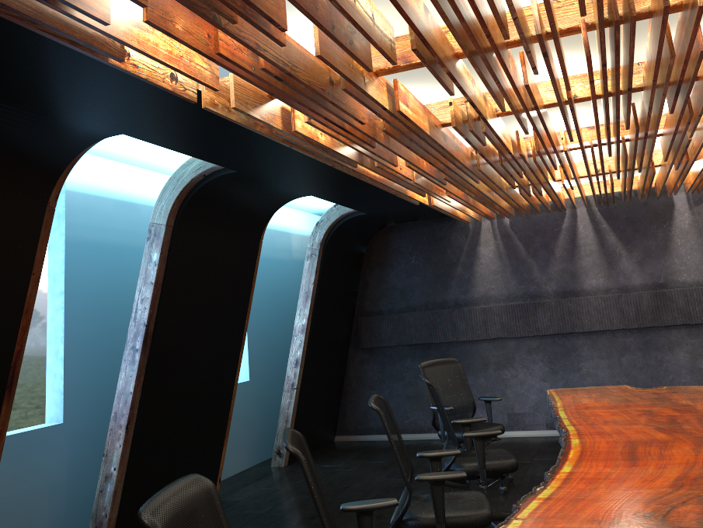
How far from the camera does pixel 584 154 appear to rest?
18.8 ft

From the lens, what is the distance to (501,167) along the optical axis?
6339mm

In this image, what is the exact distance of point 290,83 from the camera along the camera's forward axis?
3.40m

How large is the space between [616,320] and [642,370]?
67cm

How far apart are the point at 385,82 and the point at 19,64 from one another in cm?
201

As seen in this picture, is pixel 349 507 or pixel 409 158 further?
pixel 409 158

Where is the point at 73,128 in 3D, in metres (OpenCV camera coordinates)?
(-1.75, -0.84, 4.20)

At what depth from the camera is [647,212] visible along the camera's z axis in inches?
358

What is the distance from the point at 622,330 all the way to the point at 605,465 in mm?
5642

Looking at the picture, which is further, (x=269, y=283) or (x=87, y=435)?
(x=269, y=283)

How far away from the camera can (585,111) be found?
22.3 ft

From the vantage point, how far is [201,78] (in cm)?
325

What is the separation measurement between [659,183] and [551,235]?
1.70m

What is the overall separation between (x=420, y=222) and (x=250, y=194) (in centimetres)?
411

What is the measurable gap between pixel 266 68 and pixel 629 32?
1.73 m

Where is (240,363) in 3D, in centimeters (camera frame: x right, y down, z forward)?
(-119, 105, 755)

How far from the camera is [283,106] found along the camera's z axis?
4.27 meters

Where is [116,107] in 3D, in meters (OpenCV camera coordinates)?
(-1.38, -0.91, 3.89)

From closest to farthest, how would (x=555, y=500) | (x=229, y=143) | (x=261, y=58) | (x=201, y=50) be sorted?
(x=201, y=50)
(x=261, y=58)
(x=555, y=500)
(x=229, y=143)

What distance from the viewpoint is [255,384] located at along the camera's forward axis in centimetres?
951

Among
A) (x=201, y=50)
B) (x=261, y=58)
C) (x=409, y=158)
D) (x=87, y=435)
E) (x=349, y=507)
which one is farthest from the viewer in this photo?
(x=87, y=435)

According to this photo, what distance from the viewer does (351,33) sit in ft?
10.0
